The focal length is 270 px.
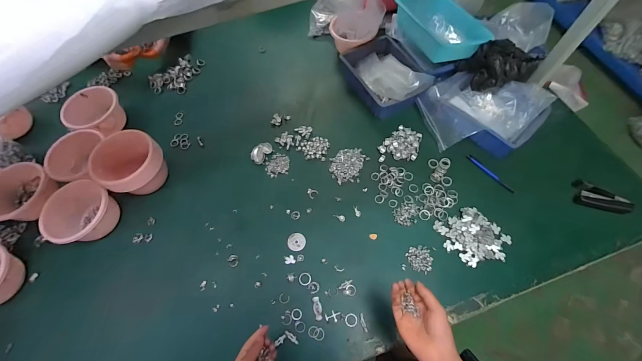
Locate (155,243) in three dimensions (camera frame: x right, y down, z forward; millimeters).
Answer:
(-407, 156, 672)

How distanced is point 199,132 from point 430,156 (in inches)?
26.40

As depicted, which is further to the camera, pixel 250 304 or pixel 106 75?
pixel 106 75

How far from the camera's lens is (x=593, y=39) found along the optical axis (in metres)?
1.71

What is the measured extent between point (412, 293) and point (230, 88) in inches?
31.68

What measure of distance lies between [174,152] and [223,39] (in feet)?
1.46

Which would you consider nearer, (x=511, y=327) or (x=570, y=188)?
(x=570, y=188)

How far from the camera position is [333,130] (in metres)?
0.79

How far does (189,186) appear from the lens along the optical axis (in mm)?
742

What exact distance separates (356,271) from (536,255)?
0.45m

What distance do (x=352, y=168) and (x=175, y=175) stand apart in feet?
1.63

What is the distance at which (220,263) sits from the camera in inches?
25.13

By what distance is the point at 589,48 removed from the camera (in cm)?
175.2

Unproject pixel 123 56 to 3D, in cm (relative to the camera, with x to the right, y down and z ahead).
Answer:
(-58.0, -36.4, 80.3)

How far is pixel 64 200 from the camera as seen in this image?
2.103ft

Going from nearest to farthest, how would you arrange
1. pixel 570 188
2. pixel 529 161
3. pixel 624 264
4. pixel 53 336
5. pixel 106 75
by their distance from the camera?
pixel 53 336 → pixel 570 188 → pixel 529 161 → pixel 106 75 → pixel 624 264

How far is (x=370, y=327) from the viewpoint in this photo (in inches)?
22.15

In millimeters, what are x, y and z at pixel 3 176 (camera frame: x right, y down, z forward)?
(-790, -10, 679)

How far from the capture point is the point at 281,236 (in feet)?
2.17

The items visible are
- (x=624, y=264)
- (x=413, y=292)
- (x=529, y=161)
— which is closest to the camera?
(x=413, y=292)

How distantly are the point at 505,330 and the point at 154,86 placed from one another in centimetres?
184.6

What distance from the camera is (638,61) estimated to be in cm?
166.4

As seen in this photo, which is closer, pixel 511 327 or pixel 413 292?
pixel 413 292
